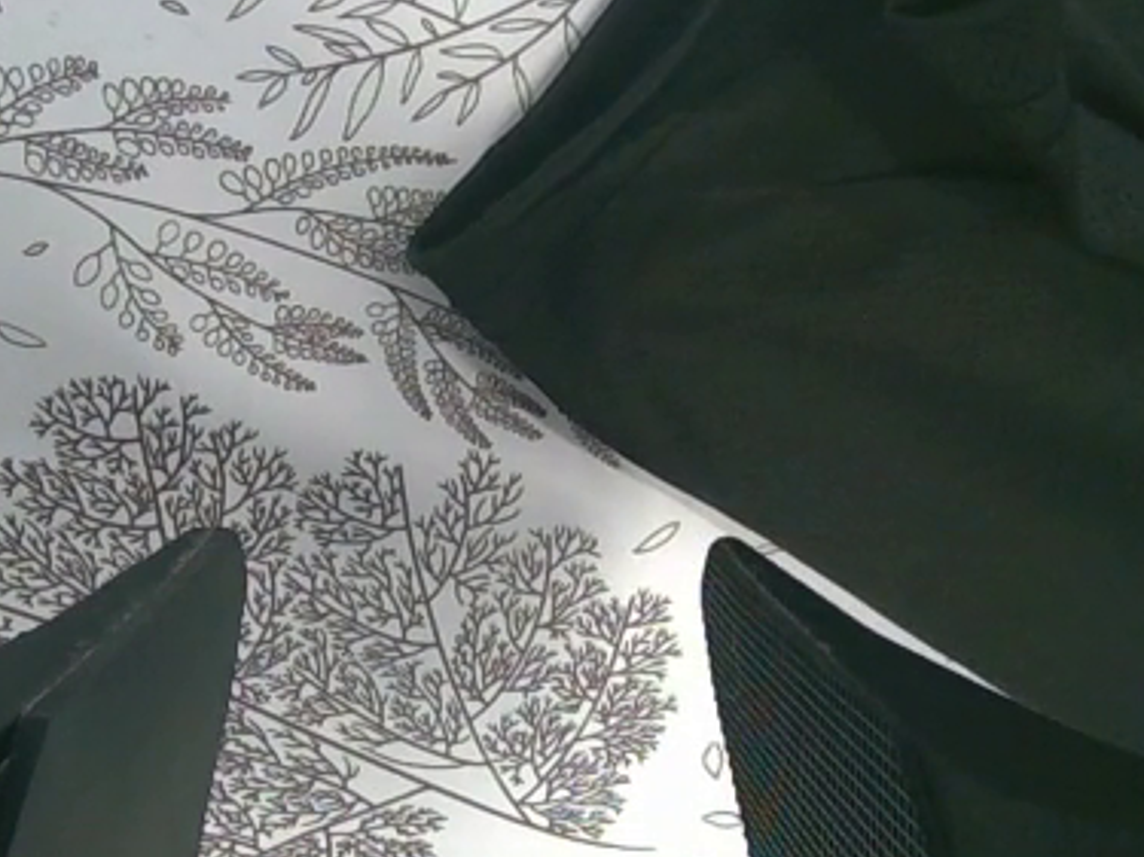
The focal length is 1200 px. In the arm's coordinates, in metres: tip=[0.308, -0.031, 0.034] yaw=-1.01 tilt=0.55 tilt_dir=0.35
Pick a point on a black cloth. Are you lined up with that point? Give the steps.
Black cloth: pixel (989, 211)
Where the gripper would land: (445, 500)
Offset right in the image ≈ 0.074 m
Offset up in the image ≈ 0.040 m
Image right, in the arm's axes = (cos(yaw), sin(yaw)) = (cos(-1.01), sin(-1.01)) = (0.532, -0.847)
Image up, in the arm's axes = (-sin(yaw), cos(yaw)) = (0.847, 0.532)
Move = offset right × image right + offset up × image up = 0.074 × (0.532, -0.847) + 0.040 × (0.847, 0.532) = (0.073, -0.041) m
Target = tip + move = (0.308, -0.031) + (0.073, -0.041) = (0.381, -0.072) m
Distance to move = √(0.073² + (-0.041)²) = 0.084 m
Lined up (within 0.02 m)? 0.084 ≥ 0.02, so no
